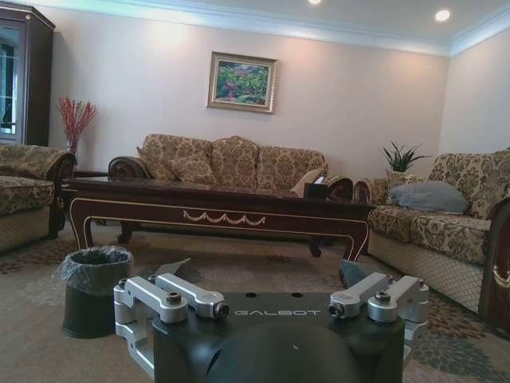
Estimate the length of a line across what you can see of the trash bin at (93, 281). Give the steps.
Physical size ≈ 34.0 cm
Edges: (93, 247), (93, 337)
Apparent size = 337 − 247 = 90 px
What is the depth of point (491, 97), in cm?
326.7
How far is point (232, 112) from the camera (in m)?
3.731
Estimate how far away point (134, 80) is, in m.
3.609
